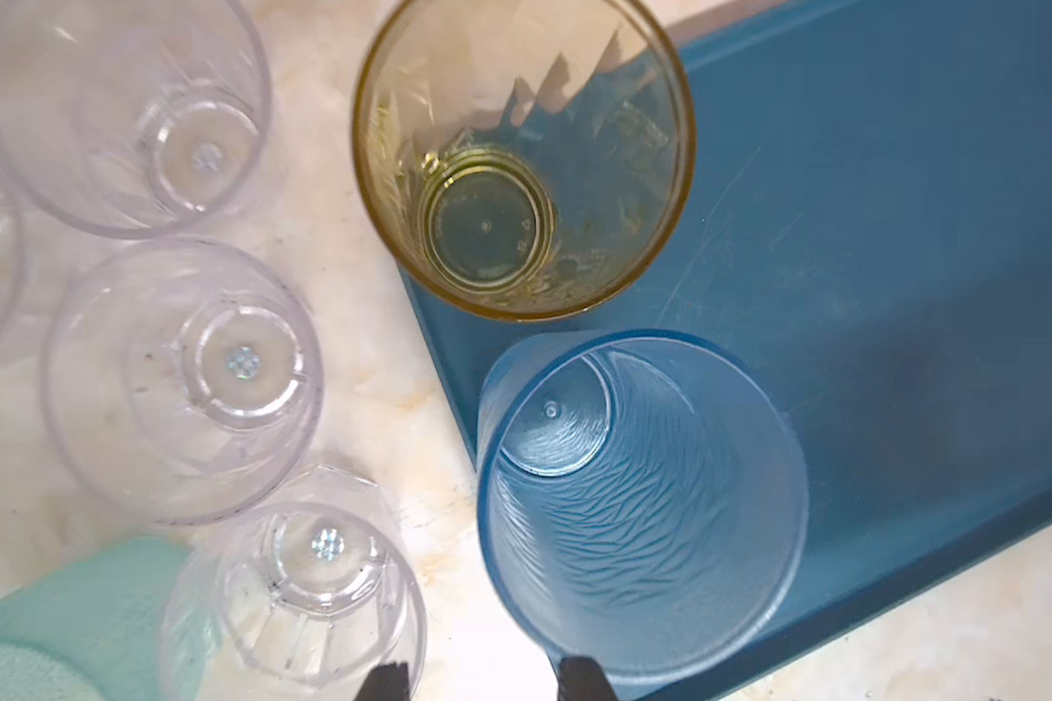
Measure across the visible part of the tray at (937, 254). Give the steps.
Real size ≈ 27.8 cm
Edge pixels: (701, 36), (978, 559)
Size in pixels = sqrt((978 - 701)^2 + (559 - 36)^2) = 592 px
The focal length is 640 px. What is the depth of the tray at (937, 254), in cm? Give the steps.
Depth = focal length * real size / size in pixels = 640 * 27.8 / 592 = 30.1 cm
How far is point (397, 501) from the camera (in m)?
0.295
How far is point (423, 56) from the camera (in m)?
0.157
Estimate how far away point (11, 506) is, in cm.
27.4
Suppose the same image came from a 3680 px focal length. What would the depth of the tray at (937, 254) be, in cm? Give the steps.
Depth = focal length * real size / size in pixels = 3680 * 27.8 / 592 = 172.8 cm
